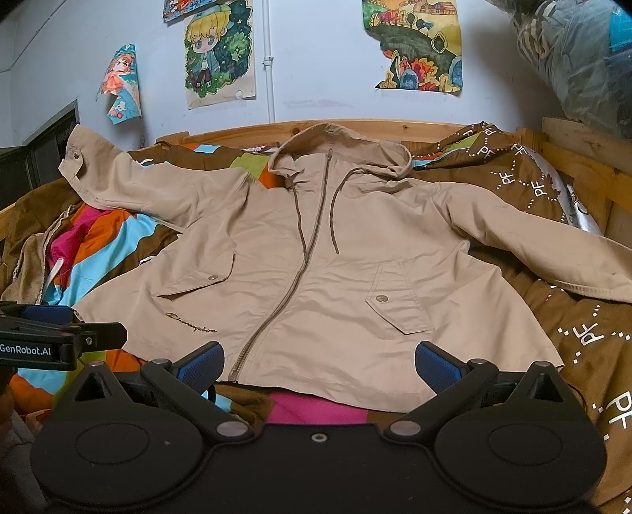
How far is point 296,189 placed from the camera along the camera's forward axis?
0.628m

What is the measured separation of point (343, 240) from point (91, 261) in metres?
0.438

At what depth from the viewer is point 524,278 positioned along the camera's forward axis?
1.042 ft

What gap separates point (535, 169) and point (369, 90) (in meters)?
0.485

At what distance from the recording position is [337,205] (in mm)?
566

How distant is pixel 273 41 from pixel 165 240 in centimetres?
65.0

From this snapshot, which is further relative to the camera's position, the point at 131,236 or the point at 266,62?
the point at 266,62

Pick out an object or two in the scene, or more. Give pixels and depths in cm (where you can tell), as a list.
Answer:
- brown patterned cloth (573,336)
- beige hooded jacket (316,269): 43.3 cm

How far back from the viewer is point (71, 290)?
0.328m

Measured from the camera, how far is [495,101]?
59.8 cm

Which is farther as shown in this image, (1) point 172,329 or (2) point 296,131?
(2) point 296,131

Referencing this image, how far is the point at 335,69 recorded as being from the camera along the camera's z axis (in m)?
0.674

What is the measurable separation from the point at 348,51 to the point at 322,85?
0.127 metres

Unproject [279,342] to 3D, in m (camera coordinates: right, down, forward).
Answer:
(-0.046, 0.077, 0.323)

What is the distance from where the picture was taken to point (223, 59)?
707 mm

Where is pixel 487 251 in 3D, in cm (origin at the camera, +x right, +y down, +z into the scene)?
(25.3, -3.4, 39.8)

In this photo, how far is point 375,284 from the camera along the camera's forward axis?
15.36 inches

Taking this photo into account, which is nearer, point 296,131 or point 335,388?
point 335,388
